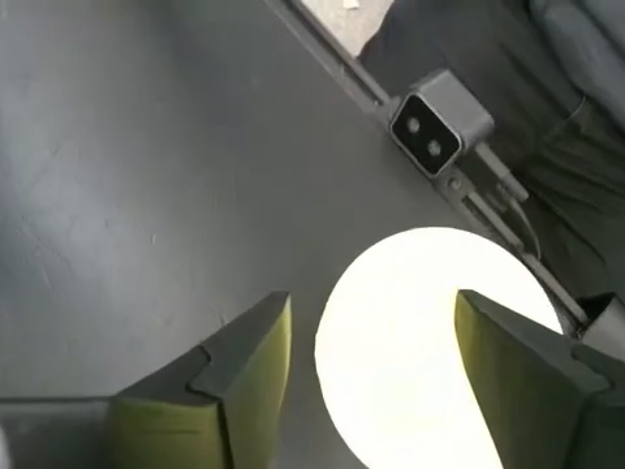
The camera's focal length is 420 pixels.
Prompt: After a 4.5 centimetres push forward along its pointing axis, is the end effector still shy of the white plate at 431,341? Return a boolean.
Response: False

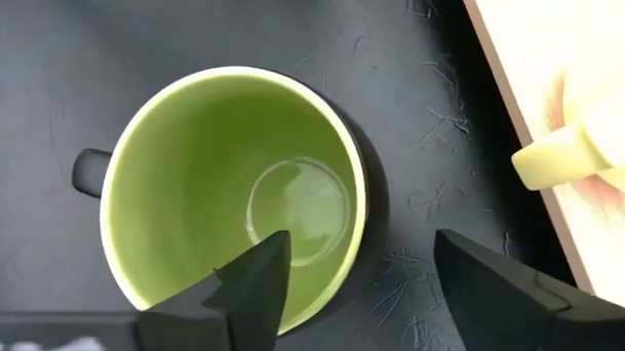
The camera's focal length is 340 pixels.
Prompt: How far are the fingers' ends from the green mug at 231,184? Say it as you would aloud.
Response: Eight centimetres.

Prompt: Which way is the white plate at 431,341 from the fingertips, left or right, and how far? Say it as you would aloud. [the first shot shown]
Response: Right: two centimetres.

